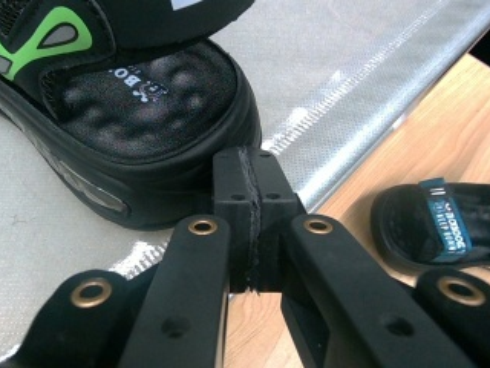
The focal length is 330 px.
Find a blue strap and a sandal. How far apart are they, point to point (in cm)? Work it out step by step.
Blue strap: pixel (443, 210), depth ≈ 26.3 cm
Sandal: pixel (460, 226), depth ≈ 25.4 cm
Difference in the image plane ≈ 1.3 cm
Depth difference = 26.3 - 25.4 = 0.9 cm
Straight-line distance = sqrt(difference in the image plane^2 + depth difference^2) = sqrt(1.3^2 + 0.9^2) = 1.6 cm
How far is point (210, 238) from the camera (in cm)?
7.3
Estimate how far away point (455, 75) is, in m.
0.408
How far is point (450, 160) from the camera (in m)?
0.354
